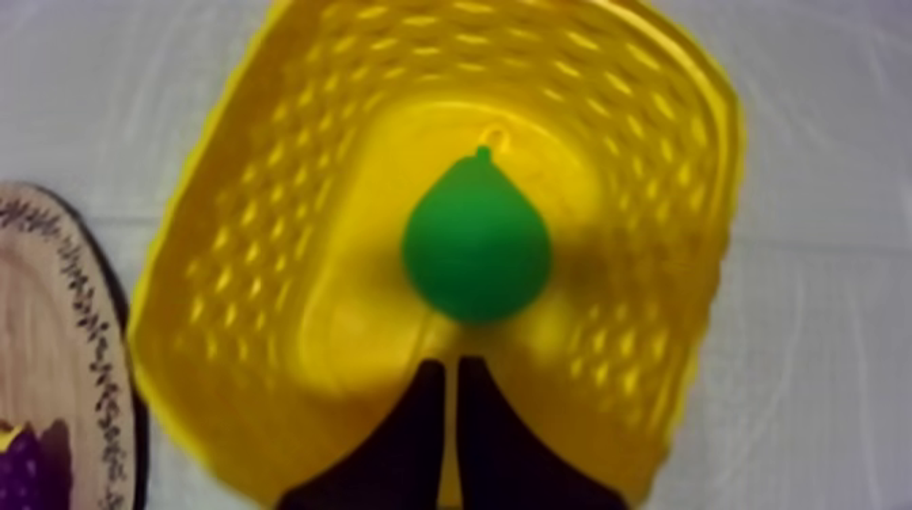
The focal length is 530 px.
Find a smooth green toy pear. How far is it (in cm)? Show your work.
Position in the image: (477, 247)
Opposite edges: (431, 189), (521, 308)
Apparent span = √((521 - 431)² + (308 - 189)²) = 149 px
Physical span ≈ 7.3 cm
Distance = focal length · physical span / apparent span = 530 · 7.3 / 149 = 26.0 cm
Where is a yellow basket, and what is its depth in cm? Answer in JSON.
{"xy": [287, 330], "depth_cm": 23.0}
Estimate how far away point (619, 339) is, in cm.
20.3
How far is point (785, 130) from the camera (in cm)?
27.6
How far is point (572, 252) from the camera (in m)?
0.26
